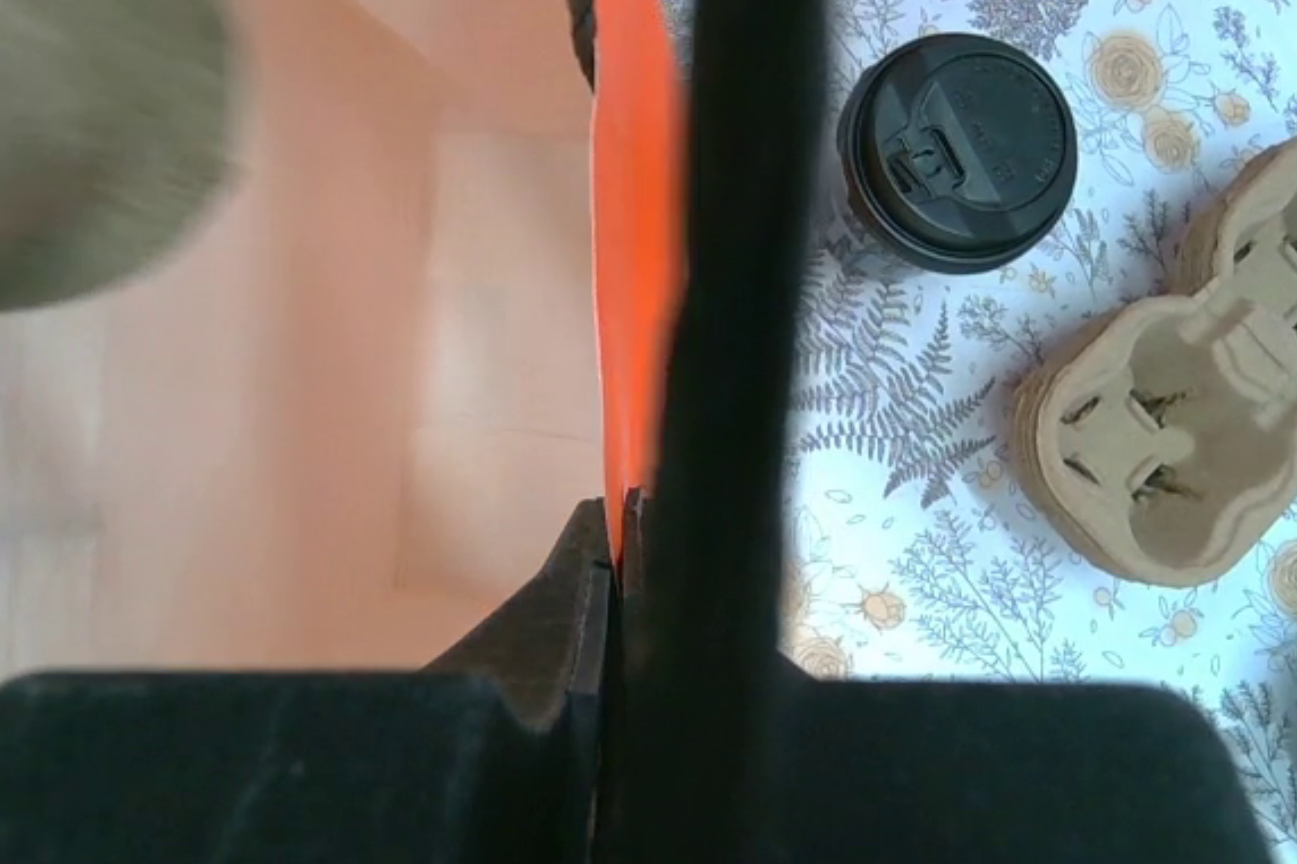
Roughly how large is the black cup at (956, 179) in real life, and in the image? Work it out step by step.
Physical size: about 8.7 cm
Edges: (956, 35), (956, 273)
Size in the image = 273 - 35 = 238 px
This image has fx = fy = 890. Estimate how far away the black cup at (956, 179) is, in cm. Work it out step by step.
Distance = focal length * physical size / size in the image = 890 * 8.7 / 238 = 32.5 cm
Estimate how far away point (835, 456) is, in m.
0.41
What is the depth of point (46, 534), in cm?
38.4
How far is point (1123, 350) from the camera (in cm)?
35.9
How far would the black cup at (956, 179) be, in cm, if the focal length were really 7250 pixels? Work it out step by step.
Distance = focal length * physical size / size in the image = 7250 * 8.7 / 238 = 265.0 cm
